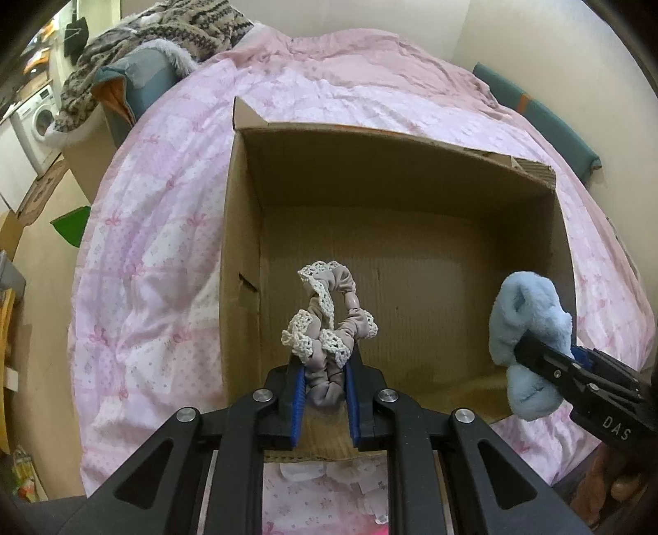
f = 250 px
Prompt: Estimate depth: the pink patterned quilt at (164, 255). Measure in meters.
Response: approximately 0.223 m

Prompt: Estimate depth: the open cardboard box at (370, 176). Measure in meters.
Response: approximately 0.179 m

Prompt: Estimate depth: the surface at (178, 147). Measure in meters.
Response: approximately 0.275 m

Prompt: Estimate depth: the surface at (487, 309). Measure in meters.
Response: approximately 0.235 m

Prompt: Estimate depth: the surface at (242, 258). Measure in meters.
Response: approximately 0.146 m

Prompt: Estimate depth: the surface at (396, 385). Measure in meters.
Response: approximately 0.205 m

